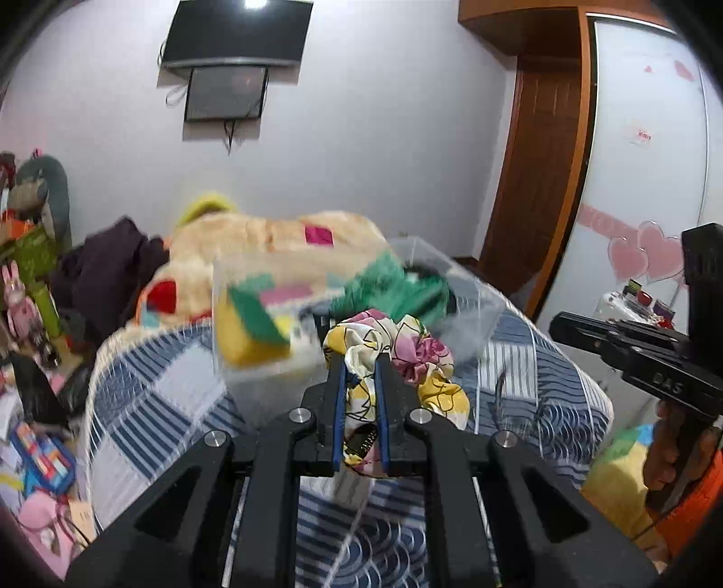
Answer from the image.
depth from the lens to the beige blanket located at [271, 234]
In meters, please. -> It's about 0.72 m away.
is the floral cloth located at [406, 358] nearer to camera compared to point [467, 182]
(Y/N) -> Y.
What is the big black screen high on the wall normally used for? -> It is normally used for watching shows or displaying video.
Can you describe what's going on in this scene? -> A gripper is holding a patterned cloth in front of a clear plastic bin of colorful items, on a surface covered in blue and white patterned fabric. Behind it are a bunched-up blanket, a dark heap of fabric and a pale wall with a screen mounted on it. Assorted clutter is piled on the left, and another black gripper is partly visible on the right.
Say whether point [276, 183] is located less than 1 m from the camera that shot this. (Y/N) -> N.
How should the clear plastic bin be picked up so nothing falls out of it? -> Hold it by opposite sides and keep it level, since it is open at the top.
